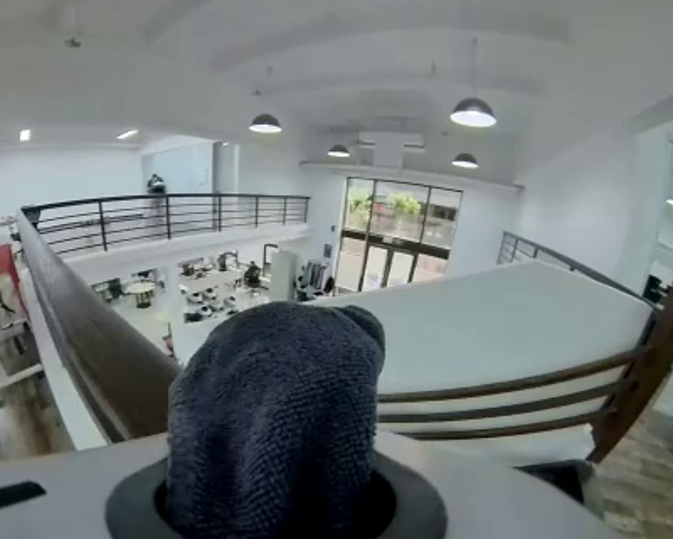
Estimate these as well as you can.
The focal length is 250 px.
depth at pixel x=152, y=108: 11 feet
pixel x=236, y=80 to pixel x=233, y=211 dist: 9 feet
pixel x=236, y=80 compared to pixel x=434, y=152, nearer: pixel x=236, y=80
3D distance between pixel x=408, y=416 and pixel x=431, y=103: 16 feet
closer: pixel x=310, y=165 or pixel x=431, y=103: pixel x=431, y=103
pixel x=233, y=211/pixel x=408, y=416 closer to camera: pixel x=408, y=416
pixel x=152, y=108 → pixel x=310, y=165 length: 16 feet
